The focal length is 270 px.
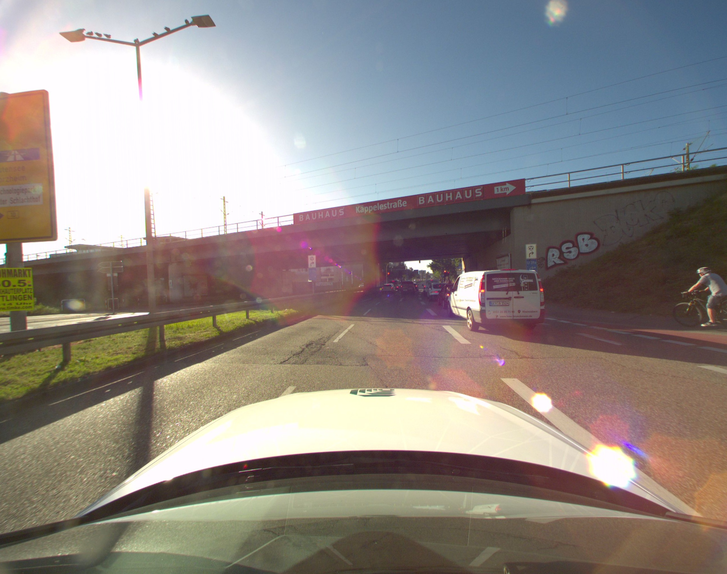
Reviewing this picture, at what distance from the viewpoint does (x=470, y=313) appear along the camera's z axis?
8614 mm

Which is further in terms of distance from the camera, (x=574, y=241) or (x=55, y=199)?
(x=574, y=241)

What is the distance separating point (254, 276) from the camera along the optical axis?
151 ft

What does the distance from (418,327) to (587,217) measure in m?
15.2

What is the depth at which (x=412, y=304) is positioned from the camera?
17.4m

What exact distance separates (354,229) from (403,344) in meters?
18.9

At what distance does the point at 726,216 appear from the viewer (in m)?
11.6

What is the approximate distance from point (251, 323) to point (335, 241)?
16502 mm

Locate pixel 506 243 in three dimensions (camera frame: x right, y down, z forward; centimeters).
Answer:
(1026, -303, 2015)

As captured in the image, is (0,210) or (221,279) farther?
(221,279)

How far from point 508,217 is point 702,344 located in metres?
15.9

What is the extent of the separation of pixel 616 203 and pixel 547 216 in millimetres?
3527

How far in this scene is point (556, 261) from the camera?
680 inches

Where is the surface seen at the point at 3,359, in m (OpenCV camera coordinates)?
(-6.69, 1.33, 4.99)

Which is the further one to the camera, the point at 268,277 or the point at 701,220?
the point at 268,277

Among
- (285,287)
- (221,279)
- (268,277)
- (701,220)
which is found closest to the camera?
(701,220)

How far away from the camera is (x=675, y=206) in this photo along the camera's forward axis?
15057mm

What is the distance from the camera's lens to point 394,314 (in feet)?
41.0

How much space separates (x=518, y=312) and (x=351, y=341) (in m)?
4.71

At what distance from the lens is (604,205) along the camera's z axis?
1628 centimetres

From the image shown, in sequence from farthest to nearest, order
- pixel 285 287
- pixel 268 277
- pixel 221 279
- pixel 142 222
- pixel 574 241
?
pixel 285 287 → pixel 268 277 → pixel 221 279 → pixel 574 241 → pixel 142 222

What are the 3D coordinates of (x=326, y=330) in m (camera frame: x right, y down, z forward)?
(-1.26, 1.36, 8.23)

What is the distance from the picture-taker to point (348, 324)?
9453 mm
